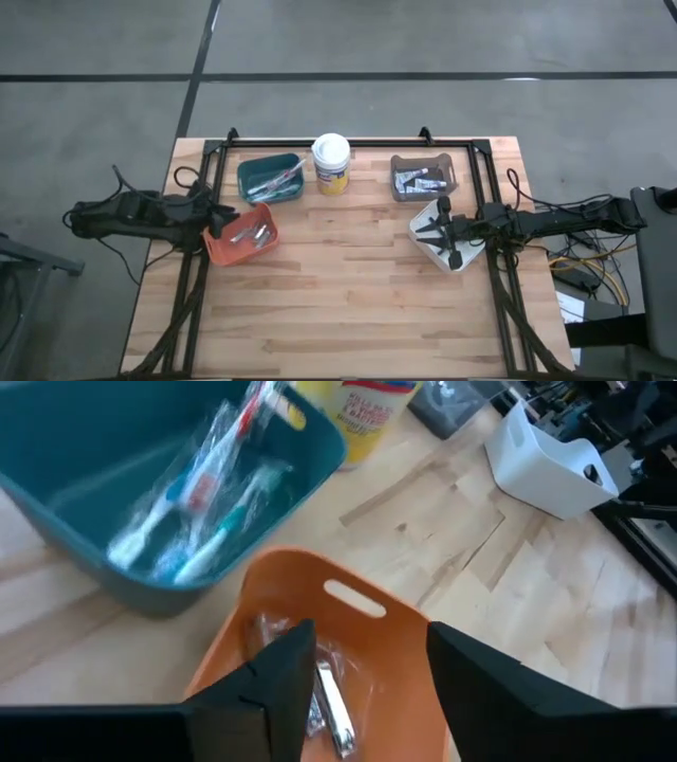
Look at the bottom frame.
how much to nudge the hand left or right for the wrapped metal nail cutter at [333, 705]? 1.6 centimeters to the left, approximately.
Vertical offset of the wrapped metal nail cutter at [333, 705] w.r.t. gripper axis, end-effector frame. Just 11.4 centimeters down.
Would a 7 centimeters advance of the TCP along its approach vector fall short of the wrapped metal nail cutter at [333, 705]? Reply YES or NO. YES
